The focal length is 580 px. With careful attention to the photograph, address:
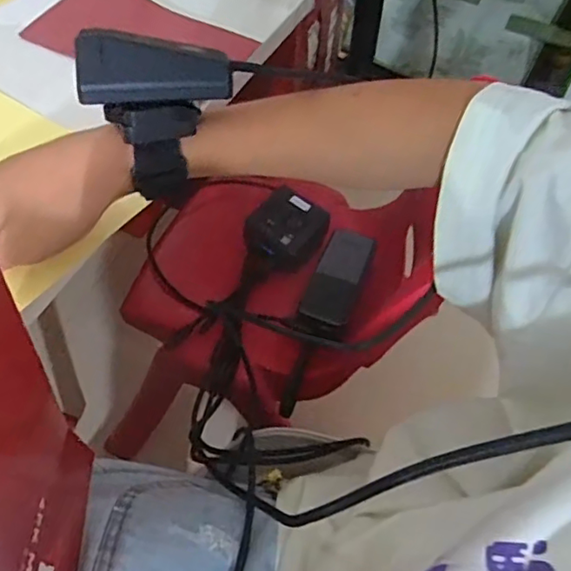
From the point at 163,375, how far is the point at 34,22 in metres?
0.364

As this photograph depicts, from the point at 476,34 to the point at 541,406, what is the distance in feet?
3.369

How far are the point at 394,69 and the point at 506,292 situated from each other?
43.65 inches

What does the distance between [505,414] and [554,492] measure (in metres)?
0.108

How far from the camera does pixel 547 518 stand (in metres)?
0.225

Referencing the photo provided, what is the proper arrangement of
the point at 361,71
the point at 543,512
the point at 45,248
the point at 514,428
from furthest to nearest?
1. the point at 361,71
2. the point at 514,428
3. the point at 45,248
4. the point at 543,512

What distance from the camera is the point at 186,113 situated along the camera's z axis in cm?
26.5

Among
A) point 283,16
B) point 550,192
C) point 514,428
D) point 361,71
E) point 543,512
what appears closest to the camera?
point 543,512

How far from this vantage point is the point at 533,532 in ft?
0.746

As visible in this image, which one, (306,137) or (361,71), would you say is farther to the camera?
(361,71)

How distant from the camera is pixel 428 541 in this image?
12.35 inches

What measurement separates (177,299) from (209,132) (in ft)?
1.291

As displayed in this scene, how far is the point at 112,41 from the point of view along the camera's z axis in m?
0.242

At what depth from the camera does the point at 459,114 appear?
0.300 metres

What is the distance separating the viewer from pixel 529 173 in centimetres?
26.3

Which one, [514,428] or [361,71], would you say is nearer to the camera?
[514,428]

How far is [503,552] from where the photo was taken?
0.761 feet

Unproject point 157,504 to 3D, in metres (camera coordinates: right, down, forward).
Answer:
(-0.081, 0.135, 0.380)

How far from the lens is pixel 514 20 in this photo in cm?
110.0

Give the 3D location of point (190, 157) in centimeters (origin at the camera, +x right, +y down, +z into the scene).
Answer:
(-4.8, -6.4, 28.6)

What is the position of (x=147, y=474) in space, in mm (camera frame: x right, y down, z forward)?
(-98, 131, 423)

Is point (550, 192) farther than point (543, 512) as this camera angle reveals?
Yes

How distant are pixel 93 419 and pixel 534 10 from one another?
1053 millimetres
